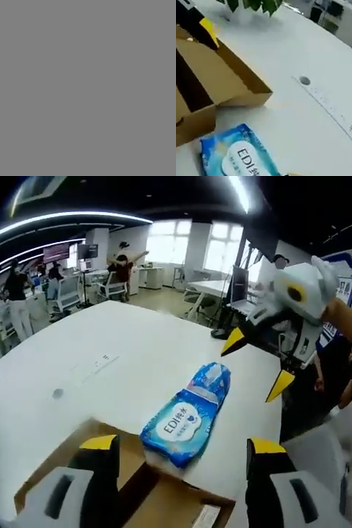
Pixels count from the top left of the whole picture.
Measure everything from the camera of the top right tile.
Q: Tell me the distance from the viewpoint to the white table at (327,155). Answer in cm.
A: 36.4 cm
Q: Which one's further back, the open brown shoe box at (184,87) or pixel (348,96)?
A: pixel (348,96)
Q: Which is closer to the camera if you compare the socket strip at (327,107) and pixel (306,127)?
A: pixel (306,127)
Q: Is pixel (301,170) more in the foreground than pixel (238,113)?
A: yes
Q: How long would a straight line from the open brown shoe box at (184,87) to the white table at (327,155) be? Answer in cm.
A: 39.8 cm
